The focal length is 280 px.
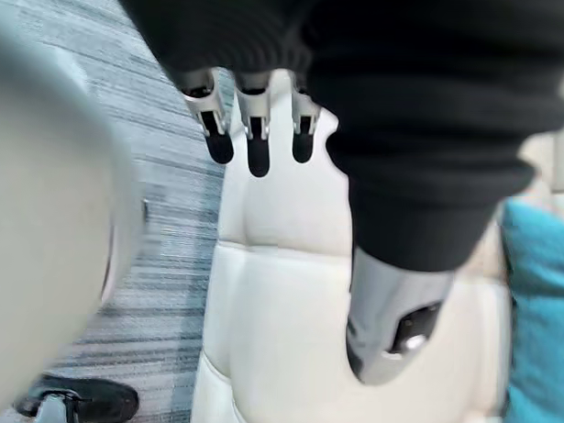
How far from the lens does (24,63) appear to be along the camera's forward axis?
0.178 meters

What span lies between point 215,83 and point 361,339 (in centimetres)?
11.9

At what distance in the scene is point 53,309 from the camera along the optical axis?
175mm

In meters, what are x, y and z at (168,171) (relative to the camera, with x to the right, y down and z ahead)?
(-0.242, -0.086, 0.591)

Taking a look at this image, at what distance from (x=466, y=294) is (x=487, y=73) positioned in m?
0.447

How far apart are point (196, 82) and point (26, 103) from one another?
0.120m

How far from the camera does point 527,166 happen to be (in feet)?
0.165

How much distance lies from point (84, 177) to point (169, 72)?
144 mm

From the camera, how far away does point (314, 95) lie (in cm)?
6.5

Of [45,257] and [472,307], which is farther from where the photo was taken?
[472,307]

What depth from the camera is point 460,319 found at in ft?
1.246

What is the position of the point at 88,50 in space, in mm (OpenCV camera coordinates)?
(-378, -313, 549)

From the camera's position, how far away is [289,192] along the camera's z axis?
318mm

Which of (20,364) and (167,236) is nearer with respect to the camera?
(20,364)

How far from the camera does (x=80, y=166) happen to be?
0.603 ft

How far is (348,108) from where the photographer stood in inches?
2.25

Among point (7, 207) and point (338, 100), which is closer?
point (338, 100)
